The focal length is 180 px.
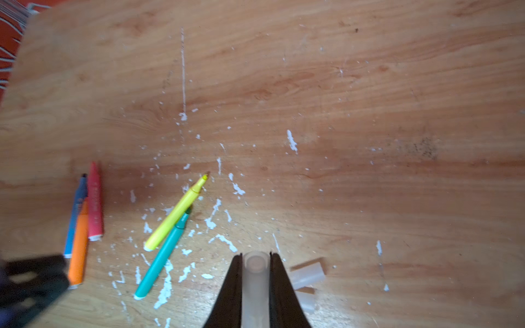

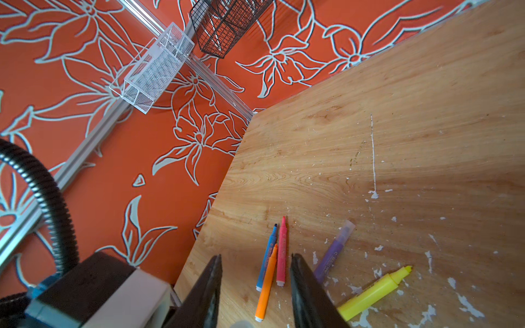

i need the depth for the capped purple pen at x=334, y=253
The camera is separated from the capped purple pen at x=334, y=253 by 288mm.

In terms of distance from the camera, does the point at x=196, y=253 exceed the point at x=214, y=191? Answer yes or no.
No

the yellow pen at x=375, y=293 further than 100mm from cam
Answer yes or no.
Yes

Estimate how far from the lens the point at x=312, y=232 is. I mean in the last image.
Relative to the camera, the point at x=312, y=232 sits at a depth of 346mm.

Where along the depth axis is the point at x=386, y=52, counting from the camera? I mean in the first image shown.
The camera is separated from the point at x=386, y=52 by 224mm.

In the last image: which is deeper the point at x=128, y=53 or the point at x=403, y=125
From the camera's viewpoint, the farther of the point at x=128, y=53 and the point at x=403, y=125 is the point at x=128, y=53.

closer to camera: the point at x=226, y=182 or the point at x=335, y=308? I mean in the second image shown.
Between the point at x=335, y=308 and the point at x=226, y=182, the nearer to the camera turns out to be the point at x=335, y=308.

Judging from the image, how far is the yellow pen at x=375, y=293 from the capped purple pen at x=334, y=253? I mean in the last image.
The Euclidean distance from the yellow pen at x=375, y=293 to the capped purple pen at x=334, y=253 measures 67mm.

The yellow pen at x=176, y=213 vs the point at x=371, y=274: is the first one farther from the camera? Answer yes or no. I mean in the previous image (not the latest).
Yes

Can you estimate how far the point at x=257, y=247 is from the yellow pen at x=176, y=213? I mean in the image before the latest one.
The point at x=257, y=247 lies at a distance from the yellow pen at x=176, y=213 of about 116mm.

